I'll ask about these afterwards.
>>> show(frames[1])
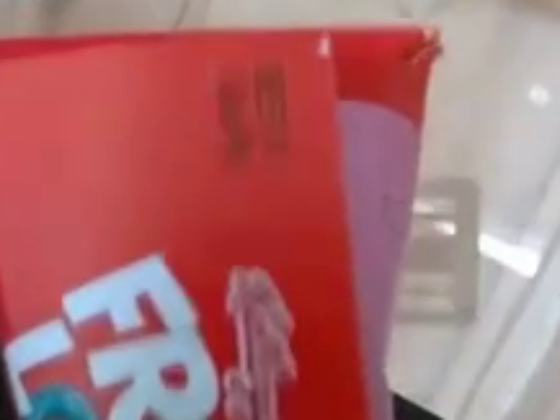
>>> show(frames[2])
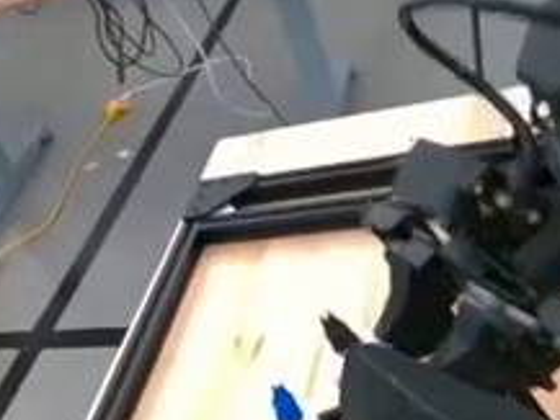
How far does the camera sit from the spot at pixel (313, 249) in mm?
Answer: Roughly 716 mm.
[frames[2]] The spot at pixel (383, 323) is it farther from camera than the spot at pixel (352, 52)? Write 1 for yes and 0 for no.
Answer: 0
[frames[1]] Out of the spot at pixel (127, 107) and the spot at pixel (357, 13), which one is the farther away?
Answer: The spot at pixel (357, 13).
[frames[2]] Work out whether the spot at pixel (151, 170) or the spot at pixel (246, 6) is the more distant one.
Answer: The spot at pixel (246, 6).
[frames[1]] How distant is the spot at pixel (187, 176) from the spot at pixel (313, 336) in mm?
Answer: Roughly 15 mm.
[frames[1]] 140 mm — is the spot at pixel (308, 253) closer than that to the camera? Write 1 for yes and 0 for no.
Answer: 1
